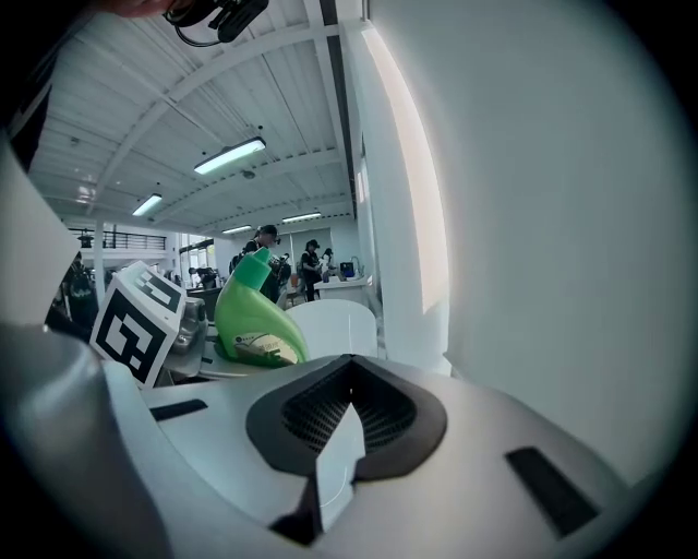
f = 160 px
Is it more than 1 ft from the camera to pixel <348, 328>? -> yes
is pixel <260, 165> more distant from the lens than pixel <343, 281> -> yes
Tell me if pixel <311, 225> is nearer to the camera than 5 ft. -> no
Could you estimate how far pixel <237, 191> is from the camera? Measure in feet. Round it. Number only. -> 10
